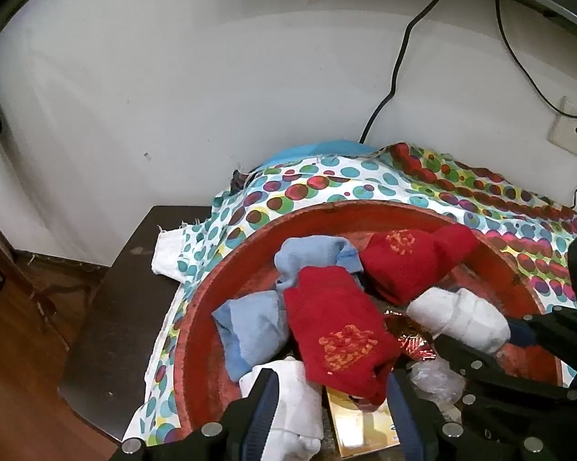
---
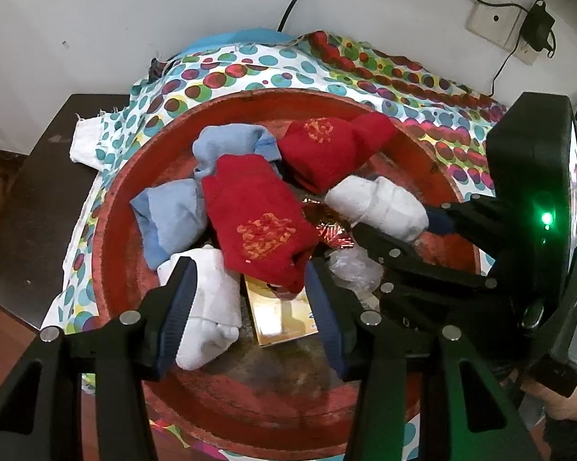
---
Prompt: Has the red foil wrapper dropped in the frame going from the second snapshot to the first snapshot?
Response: yes

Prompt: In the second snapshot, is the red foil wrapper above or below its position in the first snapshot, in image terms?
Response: above

